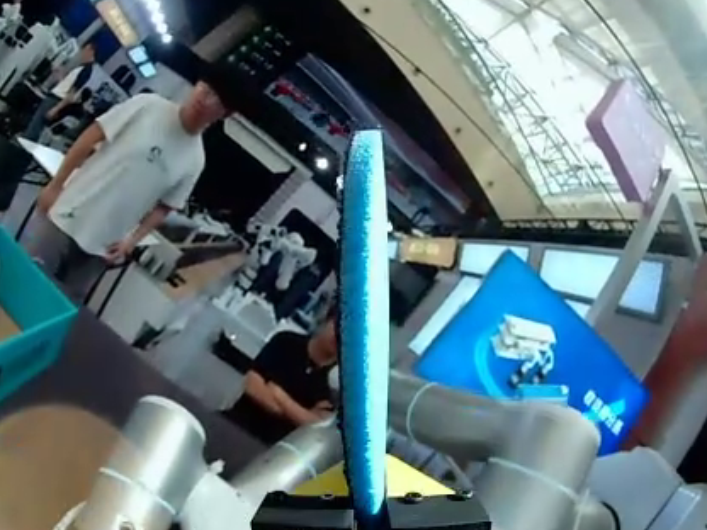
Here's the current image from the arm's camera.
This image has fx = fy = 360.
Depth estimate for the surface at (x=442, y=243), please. Around 575.2 cm
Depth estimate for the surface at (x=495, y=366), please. Around 131.1 cm
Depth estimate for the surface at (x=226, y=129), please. Around 501.4 cm
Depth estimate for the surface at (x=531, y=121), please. Around 445.0 cm
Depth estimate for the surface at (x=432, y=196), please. Around 575.3 cm
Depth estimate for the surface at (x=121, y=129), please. Around 102.2 cm
